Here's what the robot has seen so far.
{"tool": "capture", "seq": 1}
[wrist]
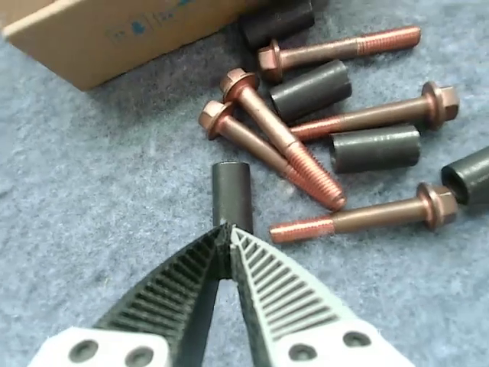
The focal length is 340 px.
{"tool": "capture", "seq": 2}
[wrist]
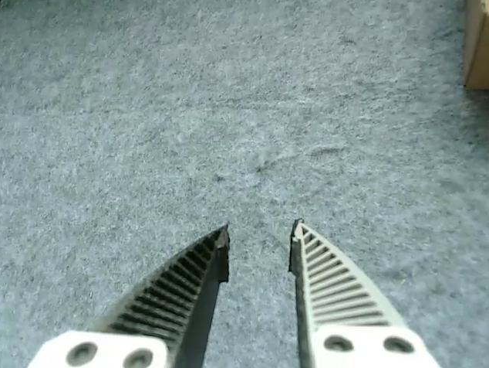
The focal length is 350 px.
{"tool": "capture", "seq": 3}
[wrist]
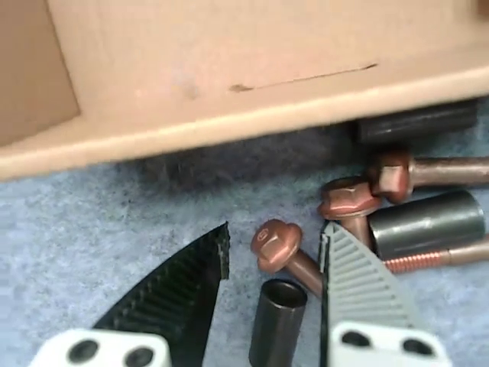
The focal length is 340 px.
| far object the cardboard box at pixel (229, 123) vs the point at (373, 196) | The point at (373, 196). |
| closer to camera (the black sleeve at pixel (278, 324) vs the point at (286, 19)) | The point at (286, 19). |
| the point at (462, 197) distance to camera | 4.4 inches. |
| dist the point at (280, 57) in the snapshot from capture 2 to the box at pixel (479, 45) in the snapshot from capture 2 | 4.5 inches. |
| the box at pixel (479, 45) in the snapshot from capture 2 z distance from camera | 5.6 inches. |
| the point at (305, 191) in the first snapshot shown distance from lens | 6.2 inches. |
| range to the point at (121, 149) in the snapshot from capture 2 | 9.9 inches. |
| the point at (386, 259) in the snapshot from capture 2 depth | 6.3 inches. |
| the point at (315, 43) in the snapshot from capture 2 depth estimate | 8.6 inches. |
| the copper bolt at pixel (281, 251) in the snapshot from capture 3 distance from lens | 4.5 inches. |
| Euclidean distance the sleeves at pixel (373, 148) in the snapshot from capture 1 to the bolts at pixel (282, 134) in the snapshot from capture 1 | 1.5 inches. |
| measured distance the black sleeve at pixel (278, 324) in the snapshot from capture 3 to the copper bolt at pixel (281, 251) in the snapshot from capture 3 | 1.2 inches. |
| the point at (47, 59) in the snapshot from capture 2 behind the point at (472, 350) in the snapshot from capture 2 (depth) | 7.6 inches. |
